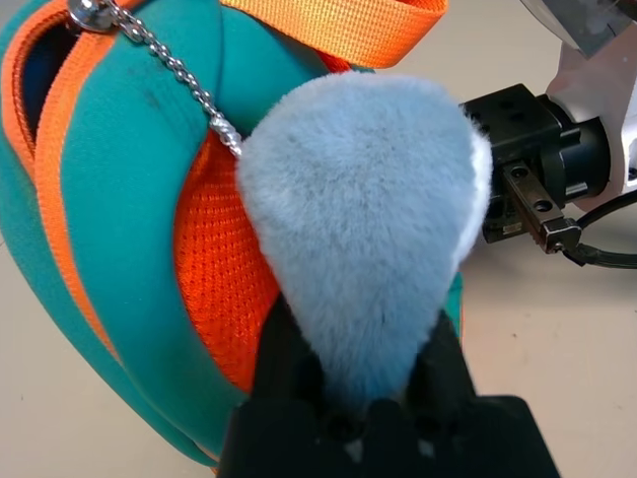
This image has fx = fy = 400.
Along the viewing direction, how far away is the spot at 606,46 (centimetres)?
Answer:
It's roughly 14 centimetres from the lens.
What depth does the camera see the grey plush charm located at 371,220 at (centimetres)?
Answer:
It's 8 centimetres away.
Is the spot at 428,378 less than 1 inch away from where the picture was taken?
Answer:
Nope
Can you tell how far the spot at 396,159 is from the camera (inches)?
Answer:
3 inches.
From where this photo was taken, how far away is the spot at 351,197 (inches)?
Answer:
Close to 3 inches.
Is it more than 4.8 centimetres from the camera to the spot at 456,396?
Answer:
Yep
